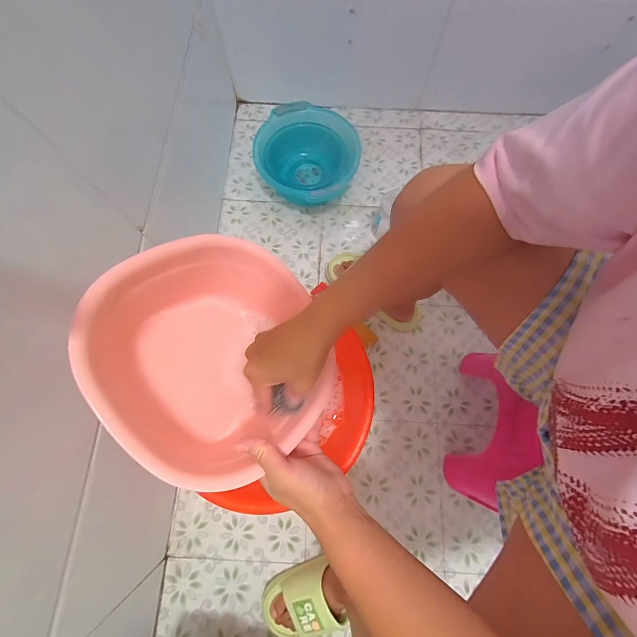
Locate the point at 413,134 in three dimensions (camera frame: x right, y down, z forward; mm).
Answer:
(313, -609, 963)

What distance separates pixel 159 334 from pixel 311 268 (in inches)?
20.75

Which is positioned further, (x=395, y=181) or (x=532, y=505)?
(x=395, y=181)

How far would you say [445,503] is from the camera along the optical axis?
65.7 cm

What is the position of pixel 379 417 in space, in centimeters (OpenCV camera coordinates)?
(14.7, 24.1, 70.8)

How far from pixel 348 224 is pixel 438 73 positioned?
2.061ft

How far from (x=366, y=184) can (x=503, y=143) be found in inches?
28.66

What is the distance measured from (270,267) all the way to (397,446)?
55.4cm

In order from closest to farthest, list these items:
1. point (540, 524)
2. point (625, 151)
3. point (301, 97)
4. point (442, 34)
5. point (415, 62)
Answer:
point (625, 151) → point (540, 524) → point (442, 34) → point (415, 62) → point (301, 97)

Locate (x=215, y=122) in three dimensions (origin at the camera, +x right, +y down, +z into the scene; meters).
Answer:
(-0.328, -0.627, 0.930)

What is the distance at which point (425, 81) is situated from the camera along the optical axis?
1.024 meters

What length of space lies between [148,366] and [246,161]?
32.56 inches

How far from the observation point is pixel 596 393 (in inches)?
8.39

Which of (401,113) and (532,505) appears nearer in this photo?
(532,505)

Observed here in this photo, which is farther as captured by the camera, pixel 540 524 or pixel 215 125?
pixel 215 125

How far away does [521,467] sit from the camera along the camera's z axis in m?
0.462

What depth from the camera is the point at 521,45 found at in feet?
2.710

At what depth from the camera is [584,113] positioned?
0.180m

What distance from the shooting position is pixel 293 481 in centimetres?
25.0

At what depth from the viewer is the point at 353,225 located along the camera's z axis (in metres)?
0.866

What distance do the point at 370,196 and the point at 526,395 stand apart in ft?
2.237

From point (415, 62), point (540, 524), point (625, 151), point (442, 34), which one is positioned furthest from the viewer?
point (415, 62)

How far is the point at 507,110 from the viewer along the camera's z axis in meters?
1.027
